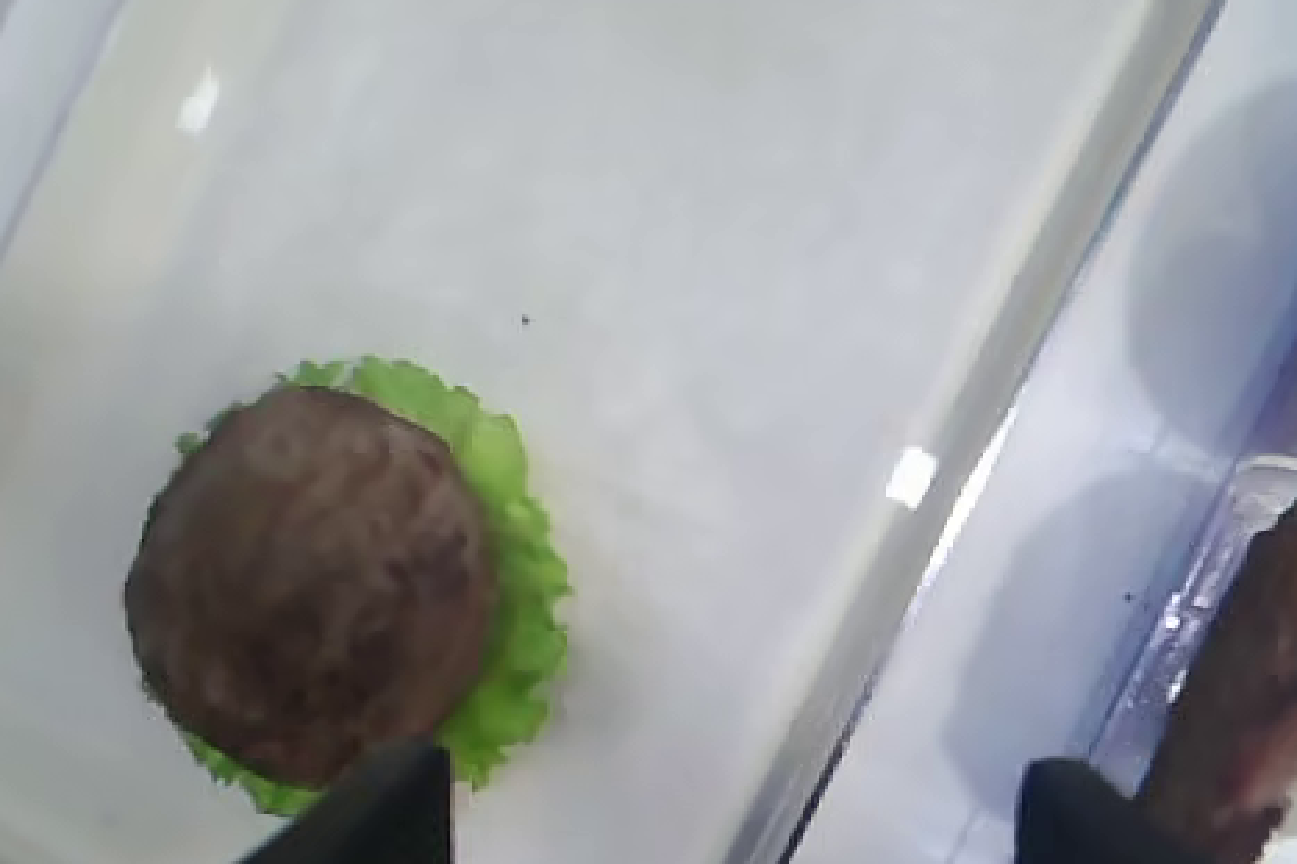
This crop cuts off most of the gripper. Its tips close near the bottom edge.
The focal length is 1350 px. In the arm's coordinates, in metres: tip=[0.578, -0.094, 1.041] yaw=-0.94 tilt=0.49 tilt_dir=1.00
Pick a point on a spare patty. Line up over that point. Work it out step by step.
Spare patty: pixel (1273, 673)
Spot straight below the gripper: (911, 710)
Gap right in the image: about 0.070 m
Gap up in the image: about 0.012 m
Image right, in the arm's axes = (cos(yaw), sin(yaw)) = (cos(-0.94), sin(-0.94)) = (0.590, -0.808)
Image up, in the arm's axes = (-sin(yaw), cos(yaw)) = (0.808, 0.590)
Move = gap right * image right + gap up * image up = 0.070 * (0.590, -0.808) + 0.012 * (0.808, 0.590) = (0.051, -0.049) m
Target = tip + move = (0.578, -0.094) + (0.051, -0.049) = (0.629, -0.143) m
Distance to move = sqrt(0.051^2 + (-0.049)^2) = 0.071 m
Lined up to begin with (within 0.02 m)? 0.071 >= 0.02, so no
